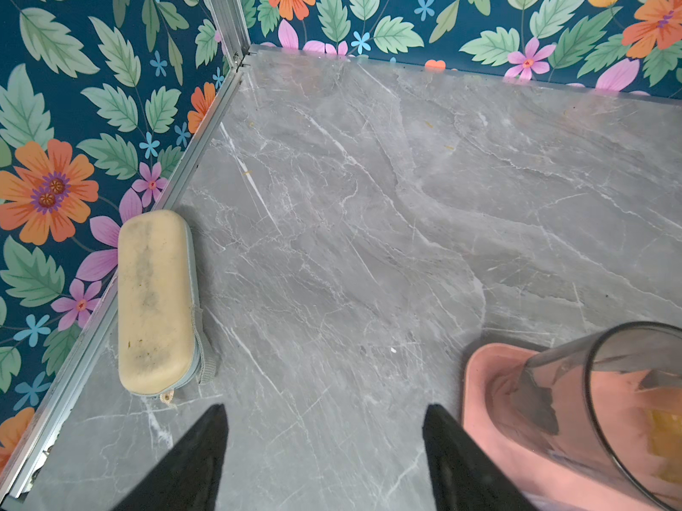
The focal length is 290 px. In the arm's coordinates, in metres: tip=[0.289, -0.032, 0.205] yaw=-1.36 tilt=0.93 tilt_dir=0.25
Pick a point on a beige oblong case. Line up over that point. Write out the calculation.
Beige oblong case: at (163, 341)
Where the gripper would land: (333, 416)
Offset right in the image ≈ -0.152 m
Offset up in the image ≈ 0.057 m
Image right, in the arm's axes = (cos(yaw), sin(yaw)) = (cos(-1.36), sin(-1.36)) = (0.209, -0.978)
Image up, in the arm's axes = (-sin(yaw), cos(yaw)) = (0.978, 0.209)
Move = offset right * image right + offset up * image up = -0.152 * (0.209, -0.978) + 0.057 * (0.978, 0.209) = (0.024, 0.161) m
Target = tip + move = (0.289, -0.032) + (0.024, 0.161) = (0.313, 0.129) m
Distance to move = sqrt(0.024^2 + 0.161^2) = 0.163 m
Lined up to begin with (within 0.02 m)? 0.163 >= 0.02, so no
